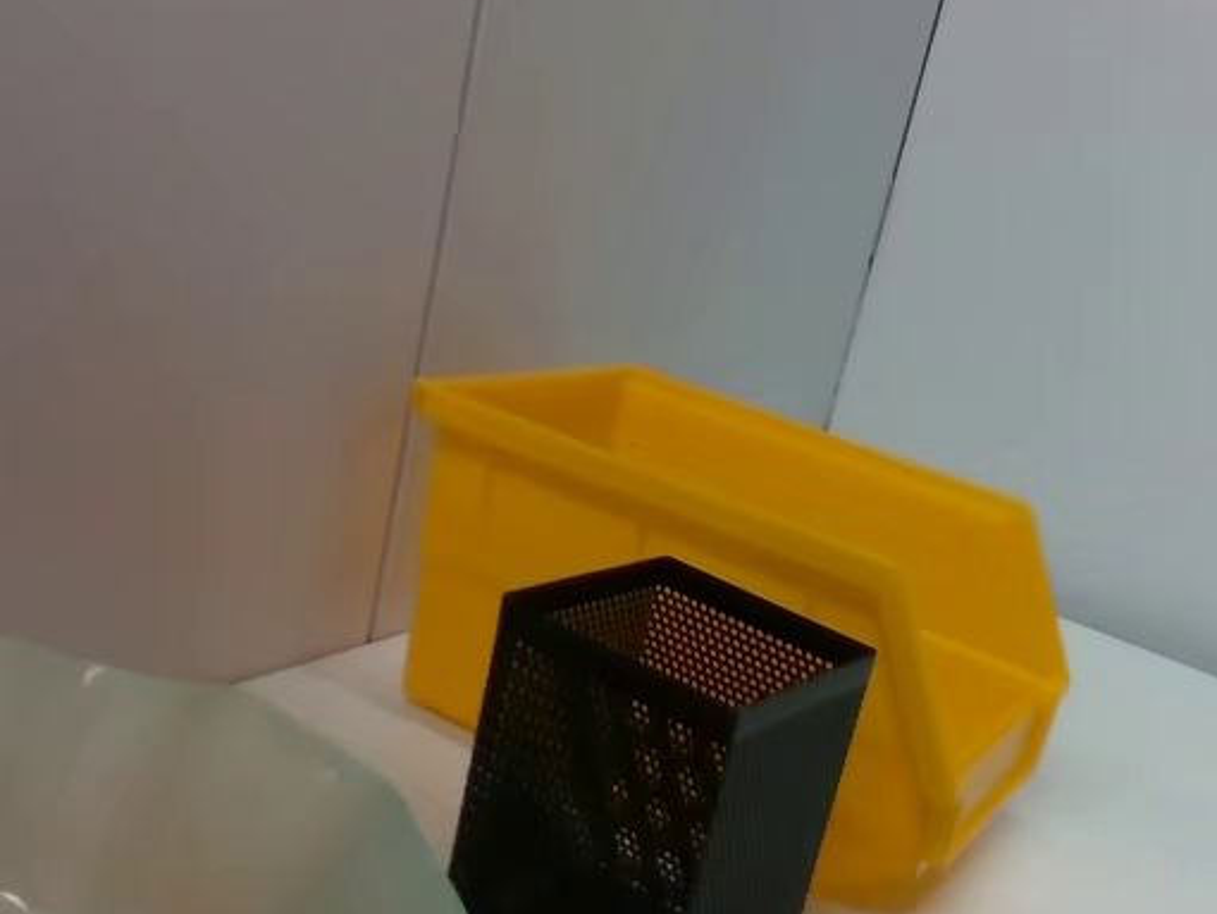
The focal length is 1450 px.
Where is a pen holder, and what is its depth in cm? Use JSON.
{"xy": [657, 855], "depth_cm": 34.3}
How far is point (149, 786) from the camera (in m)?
0.375
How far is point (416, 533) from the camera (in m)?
0.580
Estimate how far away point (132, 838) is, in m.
0.371
